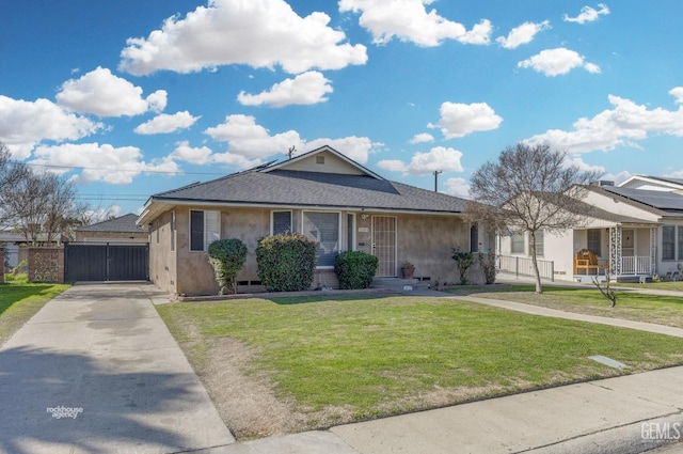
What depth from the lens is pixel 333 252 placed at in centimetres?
1666

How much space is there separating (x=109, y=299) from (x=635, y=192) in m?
26.7

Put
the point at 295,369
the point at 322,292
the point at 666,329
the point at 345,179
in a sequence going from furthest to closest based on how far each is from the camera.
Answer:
1. the point at 345,179
2. the point at 322,292
3. the point at 666,329
4. the point at 295,369

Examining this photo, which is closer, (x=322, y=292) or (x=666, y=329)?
(x=666, y=329)

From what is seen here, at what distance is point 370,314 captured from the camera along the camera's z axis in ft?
35.3

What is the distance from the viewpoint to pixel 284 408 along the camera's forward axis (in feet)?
16.3

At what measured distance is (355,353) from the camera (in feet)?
23.3

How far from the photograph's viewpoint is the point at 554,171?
605 inches

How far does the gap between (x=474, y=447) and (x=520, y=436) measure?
529mm

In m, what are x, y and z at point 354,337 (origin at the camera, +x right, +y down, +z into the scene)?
(0.22, 1.82, 8.30)

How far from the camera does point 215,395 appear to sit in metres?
5.51

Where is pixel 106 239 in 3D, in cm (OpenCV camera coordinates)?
(-1692, 92, 3609)

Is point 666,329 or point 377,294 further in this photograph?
point 377,294

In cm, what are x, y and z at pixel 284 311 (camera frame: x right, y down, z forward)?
(-129, 190, 1130)

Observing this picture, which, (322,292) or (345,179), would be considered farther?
(345,179)

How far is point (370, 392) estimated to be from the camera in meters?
5.39

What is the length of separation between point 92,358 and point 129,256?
17373 mm

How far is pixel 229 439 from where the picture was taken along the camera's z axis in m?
4.34

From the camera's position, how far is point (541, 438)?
14.5 ft

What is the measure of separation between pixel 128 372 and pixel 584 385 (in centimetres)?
566

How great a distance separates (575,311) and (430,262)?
22.3 ft

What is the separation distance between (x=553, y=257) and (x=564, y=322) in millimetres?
16195

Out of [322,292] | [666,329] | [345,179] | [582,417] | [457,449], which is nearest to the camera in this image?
[457,449]
